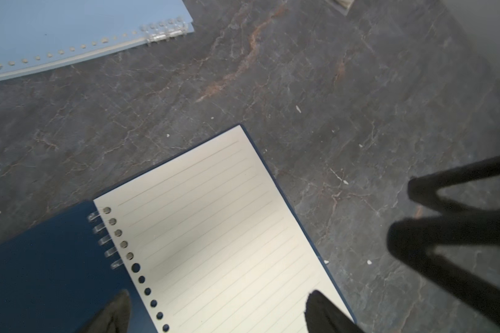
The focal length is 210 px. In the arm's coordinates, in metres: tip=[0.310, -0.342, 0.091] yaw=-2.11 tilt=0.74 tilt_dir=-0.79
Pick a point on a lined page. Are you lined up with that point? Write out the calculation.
Lined page: pixel (212, 236)
Going straight down, the gripper lands at: (198, 269)
Gap right in the picture ≈ 0.012 m
Gap up in the picture ≈ 0.025 m
Picture right, in the arm's axes = (cos(yaw), sin(yaw)) = (cos(-2.11), sin(-2.11)) = (-0.513, -0.858)
Picture up, in the arm's axes = (-sin(yaw), cos(yaw)) = (0.858, -0.513)
Move = gap right × picture right + gap up × picture up = 0.012 × (-0.513, -0.858) + 0.025 × (0.858, -0.513) = (0.015, -0.023) m
Goal = tip + move = (0.310, -0.342) + (0.015, -0.023) = (0.325, -0.365) m
Distance to move = √(0.015² + (-0.023)²) = 0.027 m
Lined up (within 0.02 m)? 0.027 ≥ 0.02, so no
